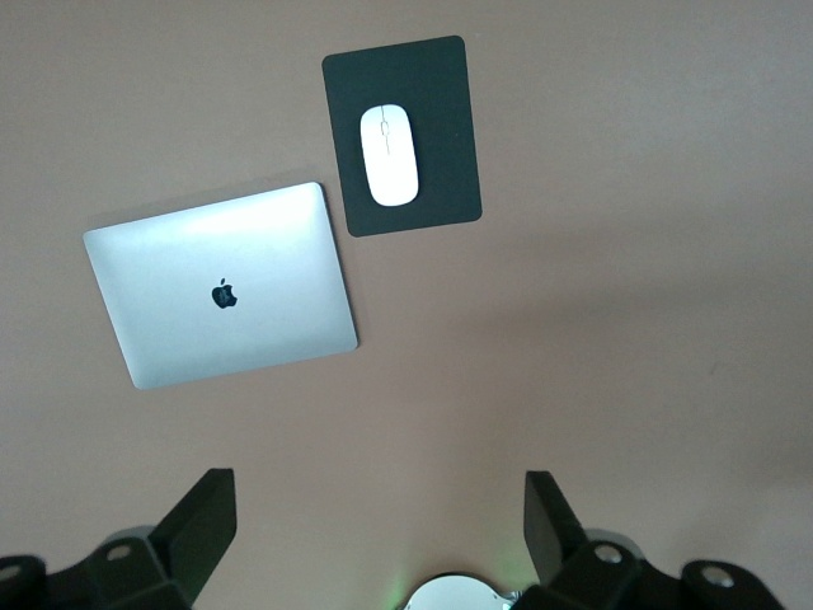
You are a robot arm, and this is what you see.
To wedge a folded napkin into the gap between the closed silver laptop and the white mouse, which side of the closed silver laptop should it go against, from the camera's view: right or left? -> Right
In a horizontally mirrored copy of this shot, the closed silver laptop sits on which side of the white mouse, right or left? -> Right
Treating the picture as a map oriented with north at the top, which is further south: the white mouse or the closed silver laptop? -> The closed silver laptop
